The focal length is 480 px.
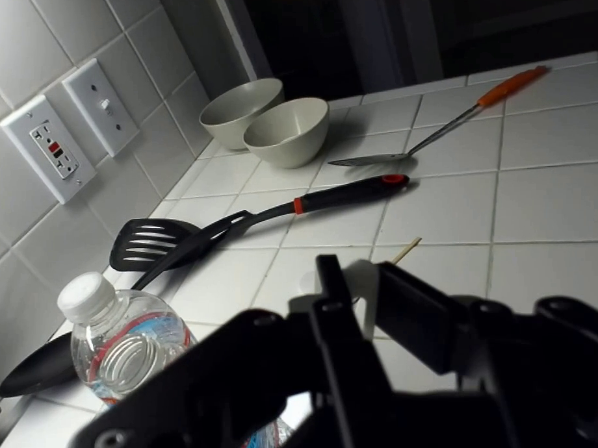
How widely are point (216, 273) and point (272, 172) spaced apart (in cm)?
20.2

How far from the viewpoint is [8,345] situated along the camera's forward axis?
52.4 centimetres

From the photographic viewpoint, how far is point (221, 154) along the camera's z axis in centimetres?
80.6

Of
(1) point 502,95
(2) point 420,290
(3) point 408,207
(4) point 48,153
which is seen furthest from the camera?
(1) point 502,95

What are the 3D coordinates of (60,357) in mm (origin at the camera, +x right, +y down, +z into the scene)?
(-252, 141, 491)

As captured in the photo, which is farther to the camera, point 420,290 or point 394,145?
point 394,145

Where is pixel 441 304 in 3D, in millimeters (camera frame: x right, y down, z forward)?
(38, 21, 128)

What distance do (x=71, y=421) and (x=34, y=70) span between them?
15.95 inches

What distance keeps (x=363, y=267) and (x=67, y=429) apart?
41.8 centimetres

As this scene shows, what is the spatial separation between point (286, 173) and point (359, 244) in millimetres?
210

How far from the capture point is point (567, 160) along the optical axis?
0.488 meters

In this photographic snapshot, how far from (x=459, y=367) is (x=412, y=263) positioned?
13.37 inches

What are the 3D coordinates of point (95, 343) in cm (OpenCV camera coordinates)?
(-11.0, 6.5, 25.3)

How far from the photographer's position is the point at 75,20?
61.5cm

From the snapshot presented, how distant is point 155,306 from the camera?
0.912 ft

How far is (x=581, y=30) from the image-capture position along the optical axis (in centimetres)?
232.8

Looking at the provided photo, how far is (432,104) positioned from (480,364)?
619mm

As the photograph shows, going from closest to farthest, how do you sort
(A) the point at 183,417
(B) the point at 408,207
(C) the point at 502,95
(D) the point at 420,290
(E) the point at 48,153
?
1. (A) the point at 183,417
2. (D) the point at 420,290
3. (B) the point at 408,207
4. (E) the point at 48,153
5. (C) the point at 502,95

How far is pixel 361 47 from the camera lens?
5.572 feet

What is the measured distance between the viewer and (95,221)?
63.4 cm

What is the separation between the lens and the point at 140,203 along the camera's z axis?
70.7 centimetres

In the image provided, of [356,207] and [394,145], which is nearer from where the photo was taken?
[356,207]

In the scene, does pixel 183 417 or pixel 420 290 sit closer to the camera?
pixel 183 417
